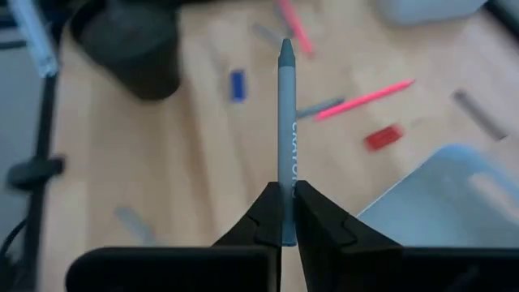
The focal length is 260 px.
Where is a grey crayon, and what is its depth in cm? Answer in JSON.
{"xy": [287, 113], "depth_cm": 10.7}
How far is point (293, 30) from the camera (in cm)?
43.5
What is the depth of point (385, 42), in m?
0.429
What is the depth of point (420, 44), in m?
0.431
